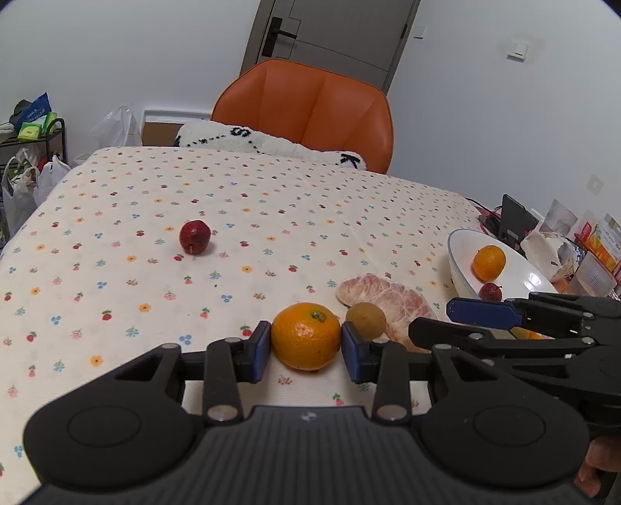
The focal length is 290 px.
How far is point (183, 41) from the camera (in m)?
1.06
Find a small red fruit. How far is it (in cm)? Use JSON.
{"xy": [195, 234], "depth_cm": 19.9}
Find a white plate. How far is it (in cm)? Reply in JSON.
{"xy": [520, 277], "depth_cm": 30.3}
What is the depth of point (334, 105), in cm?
69.7
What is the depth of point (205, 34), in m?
1.08
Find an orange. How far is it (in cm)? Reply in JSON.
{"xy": [305, 332], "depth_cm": 14.1}
